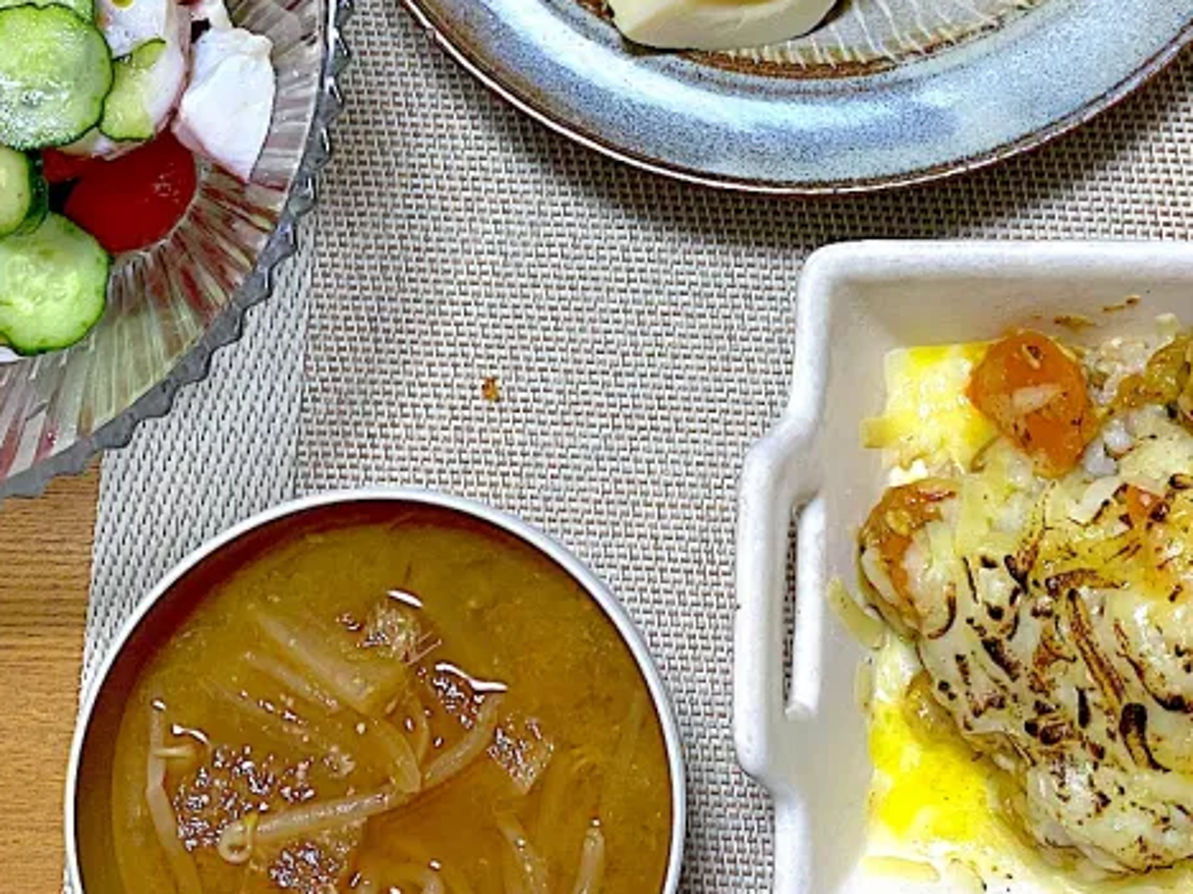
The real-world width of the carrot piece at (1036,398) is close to two centimetres.
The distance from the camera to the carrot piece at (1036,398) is forty-nine centimetres.
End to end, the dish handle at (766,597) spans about six centimetres.
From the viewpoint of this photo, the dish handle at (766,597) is forty-six centimetres away.
